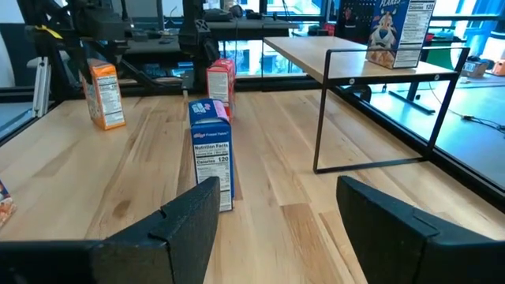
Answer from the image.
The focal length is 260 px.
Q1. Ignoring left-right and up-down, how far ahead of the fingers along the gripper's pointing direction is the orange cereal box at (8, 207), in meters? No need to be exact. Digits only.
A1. 0.16

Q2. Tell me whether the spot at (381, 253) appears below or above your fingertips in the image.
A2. Below.

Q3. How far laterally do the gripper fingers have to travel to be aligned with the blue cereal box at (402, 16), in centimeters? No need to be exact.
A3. right by 18

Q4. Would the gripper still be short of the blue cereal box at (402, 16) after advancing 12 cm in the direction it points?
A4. Yes.

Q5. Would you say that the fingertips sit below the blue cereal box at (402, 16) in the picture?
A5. Yes.

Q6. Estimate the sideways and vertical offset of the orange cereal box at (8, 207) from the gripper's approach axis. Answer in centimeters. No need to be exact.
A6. left by 31, down by 12

